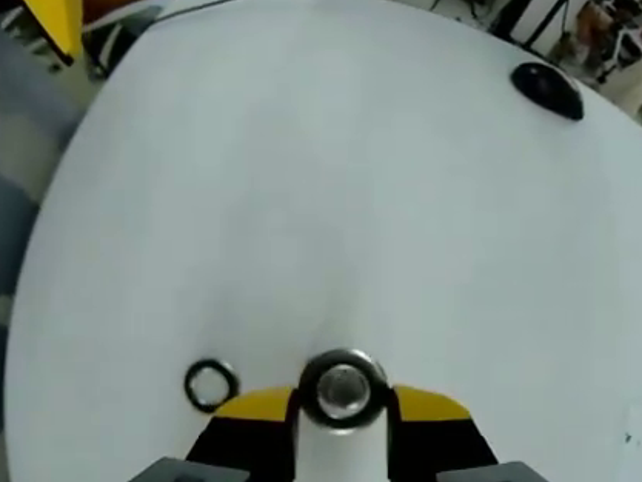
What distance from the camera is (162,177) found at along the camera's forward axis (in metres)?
0.21

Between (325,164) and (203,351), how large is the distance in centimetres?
15.0

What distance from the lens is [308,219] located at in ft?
0.70

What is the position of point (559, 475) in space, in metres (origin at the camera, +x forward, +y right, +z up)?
(0.163, 0.198, -0.198)

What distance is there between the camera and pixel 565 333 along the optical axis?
20.3 centimetres

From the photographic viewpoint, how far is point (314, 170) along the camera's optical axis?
0.23 metres

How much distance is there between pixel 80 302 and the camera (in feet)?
0.59

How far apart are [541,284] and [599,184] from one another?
0.570 ft

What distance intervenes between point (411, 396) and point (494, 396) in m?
0.14

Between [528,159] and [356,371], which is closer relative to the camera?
[356,371]

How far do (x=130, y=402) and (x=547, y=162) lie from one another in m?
0.40

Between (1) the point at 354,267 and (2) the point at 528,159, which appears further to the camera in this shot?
(2) the point at 528,159

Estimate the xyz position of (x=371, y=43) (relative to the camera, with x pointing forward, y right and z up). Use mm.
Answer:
(278, 48, 196)

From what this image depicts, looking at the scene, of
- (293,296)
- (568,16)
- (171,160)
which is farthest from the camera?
(568,16)

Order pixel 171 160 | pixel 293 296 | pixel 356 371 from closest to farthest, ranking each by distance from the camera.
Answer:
pixel 356 371 → pixel 293 296 → pixel 171 160

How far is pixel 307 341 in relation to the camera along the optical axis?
0.19 m

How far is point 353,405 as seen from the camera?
0.12 m

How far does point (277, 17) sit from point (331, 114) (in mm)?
150

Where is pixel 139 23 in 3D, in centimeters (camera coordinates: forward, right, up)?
(54.9, -43.1, 50.8)

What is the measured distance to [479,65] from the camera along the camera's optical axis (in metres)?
0.29

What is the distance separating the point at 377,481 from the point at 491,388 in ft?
0.33

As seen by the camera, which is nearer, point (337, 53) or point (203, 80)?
point (203, 80)

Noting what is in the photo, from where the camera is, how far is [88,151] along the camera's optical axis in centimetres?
21.5
